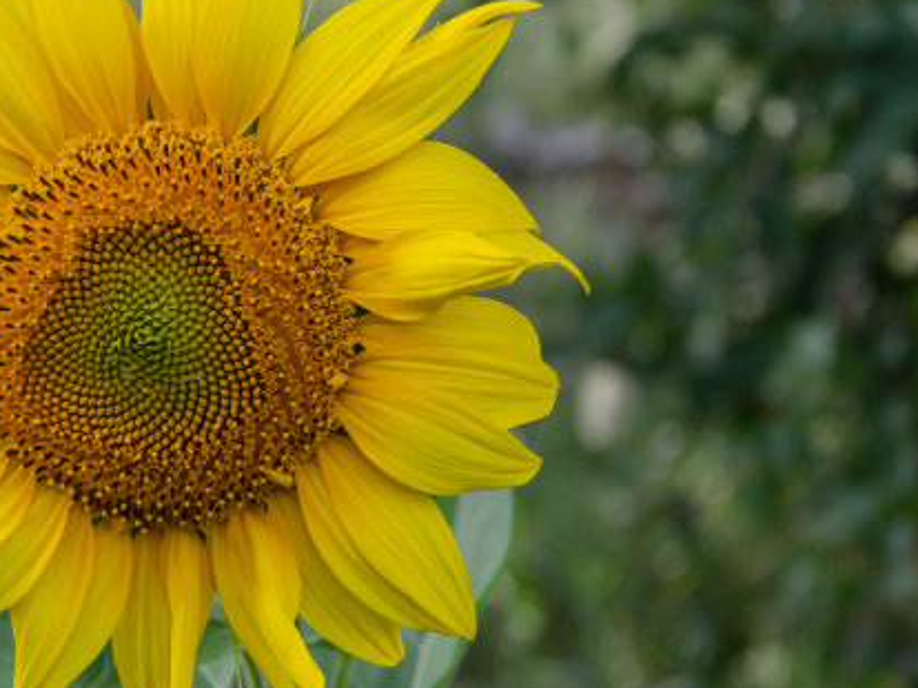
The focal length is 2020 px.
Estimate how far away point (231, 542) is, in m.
0.45
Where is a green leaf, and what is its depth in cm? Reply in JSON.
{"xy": [431, 651], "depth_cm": 50.9}
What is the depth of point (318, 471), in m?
0.45
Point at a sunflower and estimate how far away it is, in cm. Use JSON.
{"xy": [171, 300], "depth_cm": 46.0}
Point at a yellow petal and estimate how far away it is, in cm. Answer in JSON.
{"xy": [182, 635], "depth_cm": 44.1}
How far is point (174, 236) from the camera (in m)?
0.46
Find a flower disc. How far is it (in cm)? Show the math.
Pixel: (160, 327)
Edge pixels: (138, 127), (182, 522)
Size in the image = √((182 - 138)² + (522 - 127)²) = 397 px
Actual size ≈ 9.0 cm
Distance from the camera = focal length · actual size / size in the image = 2020 · 9.0 / 397 = 45.8 cm
